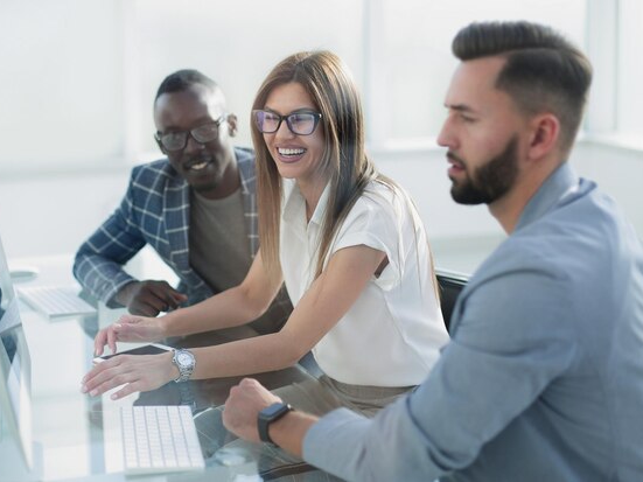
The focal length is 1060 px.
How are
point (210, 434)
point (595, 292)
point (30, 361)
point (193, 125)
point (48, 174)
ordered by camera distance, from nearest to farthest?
point (595, 292)
point (210, 434)
point (30, 361)
point (193, 125)
point (48, 174)

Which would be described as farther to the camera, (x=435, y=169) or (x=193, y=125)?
(x=435, y=169)

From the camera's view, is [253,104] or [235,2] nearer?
[253,104]

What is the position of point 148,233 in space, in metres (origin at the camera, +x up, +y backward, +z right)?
(0.02, -2.90, -0.47)

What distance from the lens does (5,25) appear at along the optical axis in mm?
5771

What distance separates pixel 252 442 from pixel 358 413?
0.18m

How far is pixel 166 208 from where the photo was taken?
286 cm

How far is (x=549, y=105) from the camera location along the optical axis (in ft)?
4.58

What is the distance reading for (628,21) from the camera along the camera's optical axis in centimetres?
674

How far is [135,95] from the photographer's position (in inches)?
238

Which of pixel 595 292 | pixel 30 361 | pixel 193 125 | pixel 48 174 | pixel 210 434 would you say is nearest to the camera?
pixel 595 292

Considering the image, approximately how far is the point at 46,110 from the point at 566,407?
506 cm

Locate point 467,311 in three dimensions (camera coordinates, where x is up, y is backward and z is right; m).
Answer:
(-0.09, -1.33, 0.18)

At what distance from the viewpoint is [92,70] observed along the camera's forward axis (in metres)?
5.96

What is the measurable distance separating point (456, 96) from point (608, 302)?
35cm

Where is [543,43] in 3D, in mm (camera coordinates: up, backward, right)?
(260, -1403, 292)

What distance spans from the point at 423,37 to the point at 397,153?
75 centimetres

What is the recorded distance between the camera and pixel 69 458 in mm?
1717

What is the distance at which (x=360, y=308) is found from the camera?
2.06m

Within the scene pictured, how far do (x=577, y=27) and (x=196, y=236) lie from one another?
185 inches

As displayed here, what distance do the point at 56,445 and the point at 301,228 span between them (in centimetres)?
74

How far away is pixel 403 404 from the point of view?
4.49ft

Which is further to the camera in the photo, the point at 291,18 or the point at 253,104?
the point at 291,18
